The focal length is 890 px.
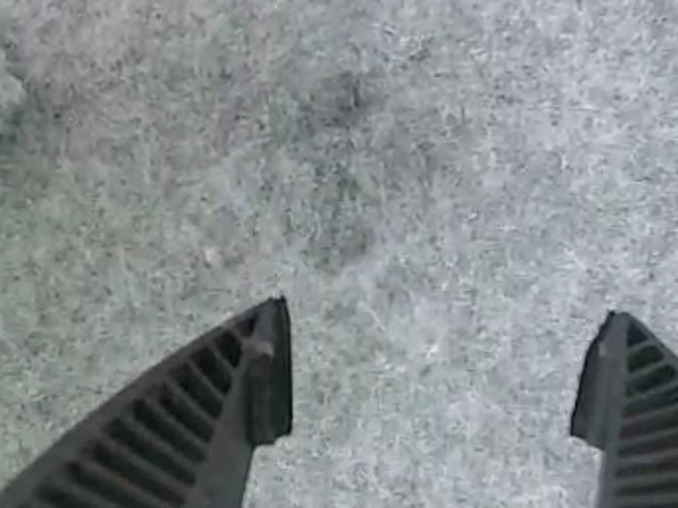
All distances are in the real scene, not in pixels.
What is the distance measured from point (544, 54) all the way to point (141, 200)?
99 millimetres

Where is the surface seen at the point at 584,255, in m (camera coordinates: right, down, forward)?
(0.055, 0.000, 0.199)

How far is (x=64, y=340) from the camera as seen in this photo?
207mm

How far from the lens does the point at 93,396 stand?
0.206m

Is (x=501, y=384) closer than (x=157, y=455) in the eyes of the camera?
No

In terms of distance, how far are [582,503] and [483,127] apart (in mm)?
85

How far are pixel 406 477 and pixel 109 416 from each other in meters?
0.109

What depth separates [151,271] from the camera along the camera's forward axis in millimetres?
205

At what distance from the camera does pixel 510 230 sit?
0.655 ft

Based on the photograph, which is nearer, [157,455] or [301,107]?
[157,455]

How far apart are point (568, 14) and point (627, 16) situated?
0.044 feet

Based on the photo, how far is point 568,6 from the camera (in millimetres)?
200

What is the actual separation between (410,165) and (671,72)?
0.062 m

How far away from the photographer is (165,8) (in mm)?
208

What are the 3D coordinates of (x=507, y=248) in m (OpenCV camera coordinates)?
(0.038, -0.001, 0.200)

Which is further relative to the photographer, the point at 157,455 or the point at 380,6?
the point at 380,6

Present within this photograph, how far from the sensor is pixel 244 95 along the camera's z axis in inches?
8.07

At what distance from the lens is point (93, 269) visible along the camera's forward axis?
8.13 inches

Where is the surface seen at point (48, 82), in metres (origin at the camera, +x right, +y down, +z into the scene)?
(-0.068, -0.041, 0.209)

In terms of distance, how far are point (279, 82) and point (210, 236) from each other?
3.9 cm

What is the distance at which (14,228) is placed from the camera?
208 millimetres
